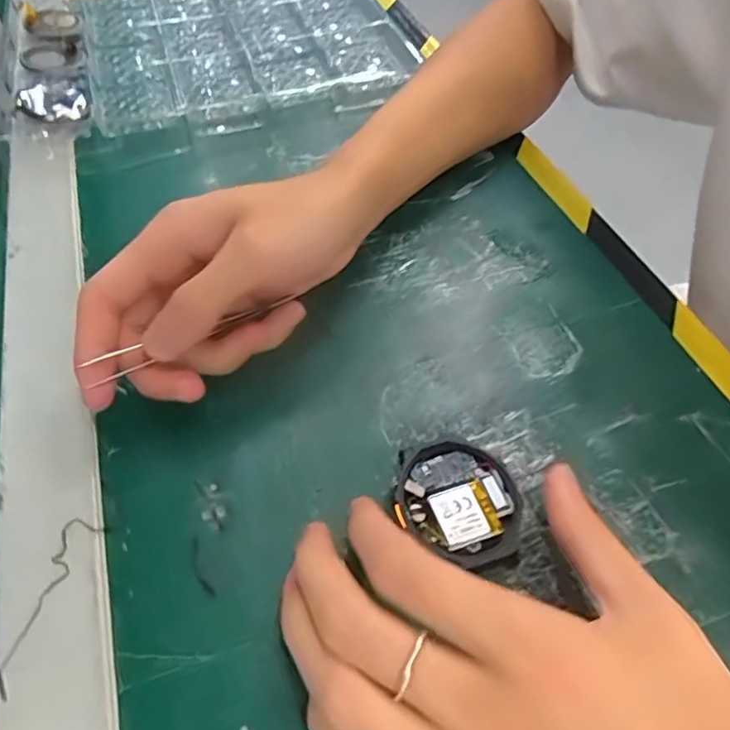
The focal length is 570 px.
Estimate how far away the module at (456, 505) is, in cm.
23.2
